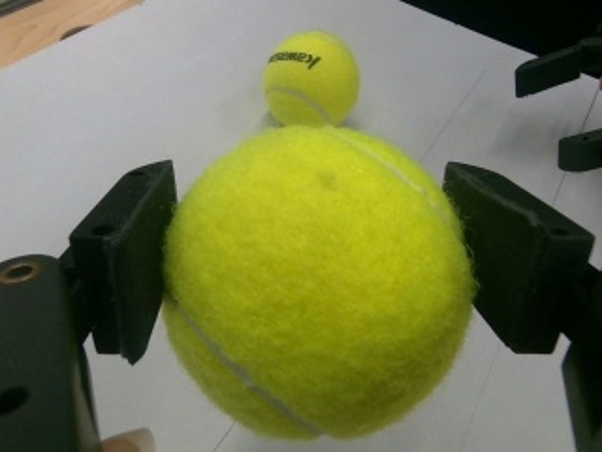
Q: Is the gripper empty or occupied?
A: Occupied
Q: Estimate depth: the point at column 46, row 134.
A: The camera is 0.269 metres from the point at column 46, row 134.
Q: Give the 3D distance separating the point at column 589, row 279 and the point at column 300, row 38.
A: Looks like 0.232 metres.
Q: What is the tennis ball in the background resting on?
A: It is resting on a white surface.
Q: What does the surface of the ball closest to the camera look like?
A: It is fuzzy yellow-green felt with pale curved seams.
